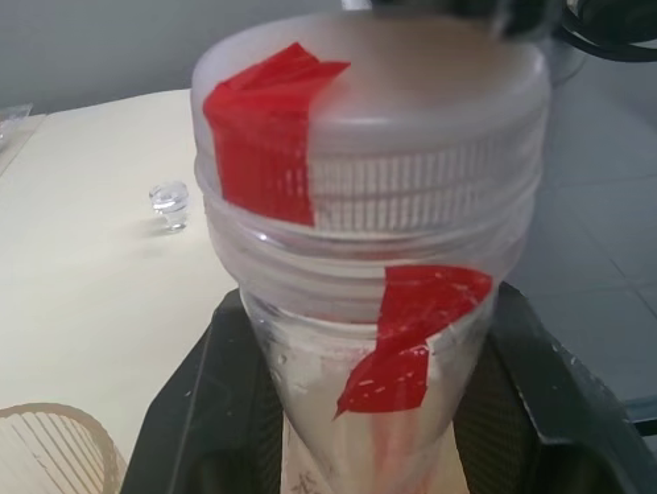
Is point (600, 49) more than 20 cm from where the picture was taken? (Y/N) Y
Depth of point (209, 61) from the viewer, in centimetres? ~6.7 cm
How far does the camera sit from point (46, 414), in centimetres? ~14.6 cm
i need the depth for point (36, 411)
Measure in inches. ~5.8 in
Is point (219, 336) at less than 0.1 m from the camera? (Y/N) Y
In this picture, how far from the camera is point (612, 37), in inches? ~9.8 in
